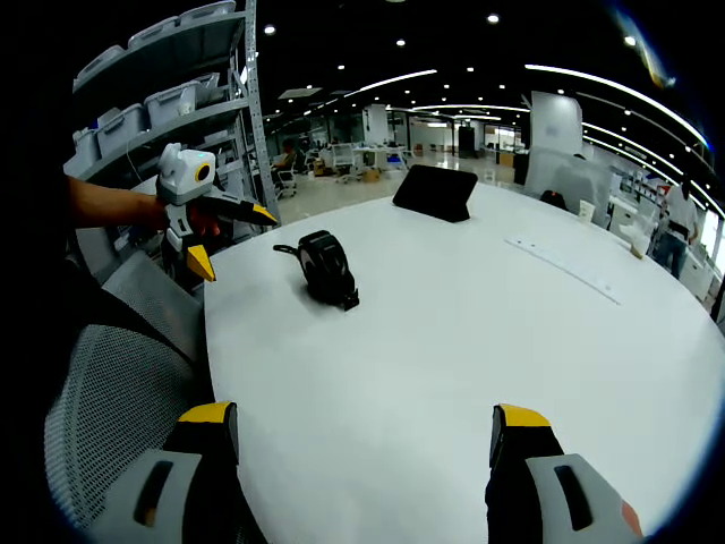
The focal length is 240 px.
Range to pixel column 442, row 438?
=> The camera is separated from pixel column 442, row 438 by 16.8 cm.
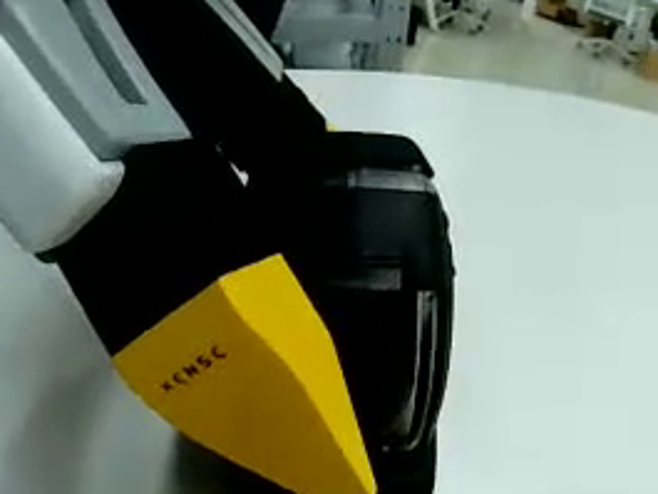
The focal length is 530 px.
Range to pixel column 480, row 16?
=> The camera is separated from pixel column 480, row 16 by 383.1 cm.
